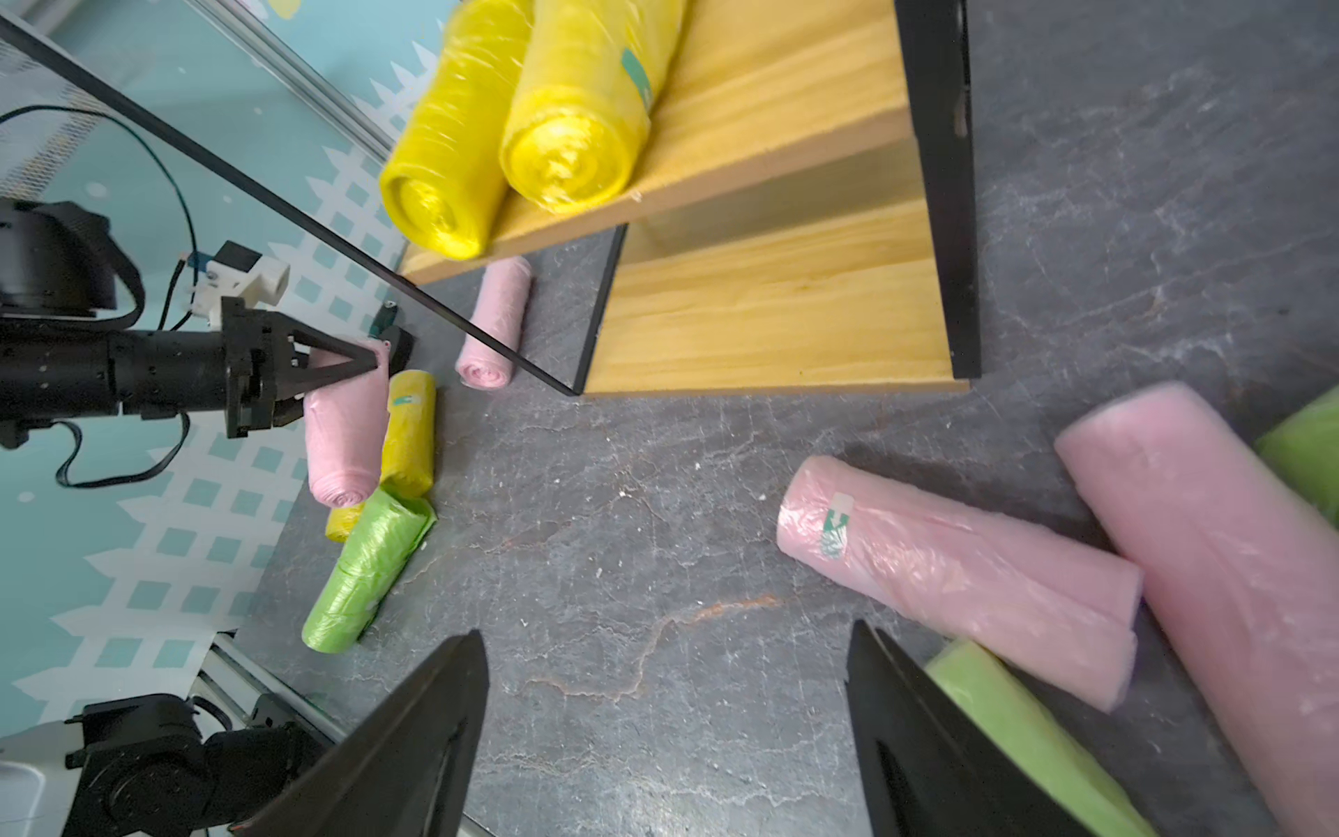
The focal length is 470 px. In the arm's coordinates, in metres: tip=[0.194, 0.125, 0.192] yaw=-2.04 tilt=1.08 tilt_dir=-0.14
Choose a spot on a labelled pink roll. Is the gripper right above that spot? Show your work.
Labelled pink roll: at (1183, 451)
Where the gripper would land: (856, 689)
Gap right in the image ≈ 0.135 m
Gap up in the image ≈ 0.068 m
Image right, in the arm's axes = (cos(yaw), sin(yaw)) = (cos(-2.04), sin(-2.04)) = (-0.452, -0.892)
Image up, in the arm's axes = (-sin(yaw), cos(yaw)) = (0.892, -0.452)
Move = gap right × image right + gap up × image up = 0.135 × (-0.452, -0.892) + 0.068 × (0.892, -0.452) = (0.000, -0.151) m
New position = tip + move = (0.194, 0.125) + (0.000, -0.151) = (0.194, -0.026) m
Distance to move = √(0.000² + (-0.151)²) = 0.151 m
Lined up (within 0.02 m)? 0.151 ≥ 0.02, so no
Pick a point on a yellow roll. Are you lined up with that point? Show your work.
Yellow roll: at (602, 44)
Where the gripper would land: (856, 689)
Gap right in the image ≈ -0.007 m
Gap up in the image ≈ 0.182 m
Image right, in the arm's axes = (cos(yaw), sin(yaw)) = (cos(-2.04), sin(-2.04)) = (-0.452, -0.892)
Image up, in the arm's axes = (-sin(yaw), cos(yaw)) = (0.892, -0.452)
Move = gap right × image right + gap up × image up = -0.007 × (-0.452, -0.892) + 0.182 × (0.892, -0.452) = (0.166, -0.076) m
New position = tip + move = (0.194, 0.125) + (0.166, -0.076) = (0.360, 0.049) m
Distance to move = √(0.166² + (-0.076)²) = 0.183 m
Lined up (within 0.02 m)? 0.183 ≥ 0.02, so no
